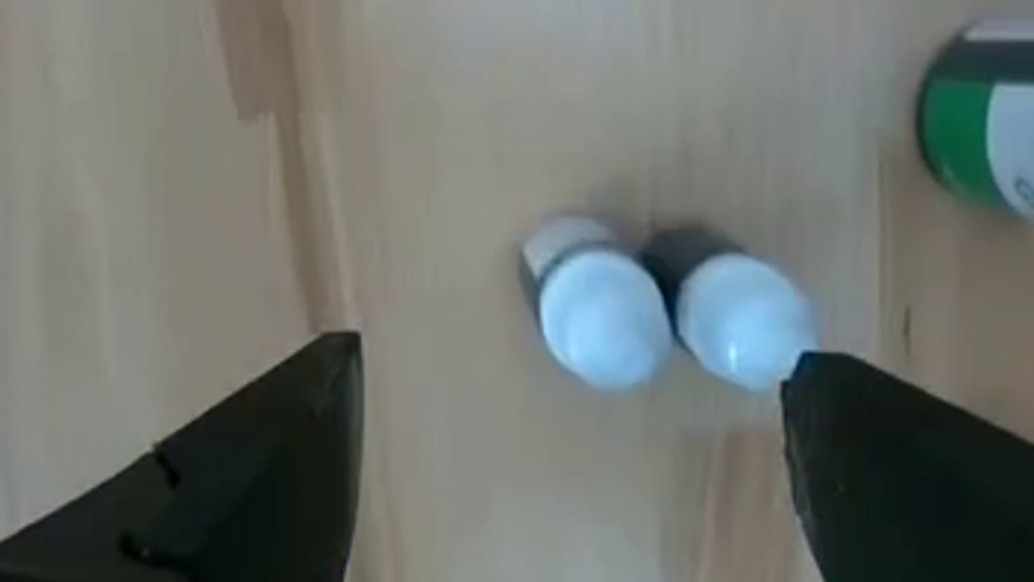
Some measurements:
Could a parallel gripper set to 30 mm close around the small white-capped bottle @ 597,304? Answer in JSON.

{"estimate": true}

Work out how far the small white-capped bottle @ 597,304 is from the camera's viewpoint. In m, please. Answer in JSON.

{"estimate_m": 0.138}

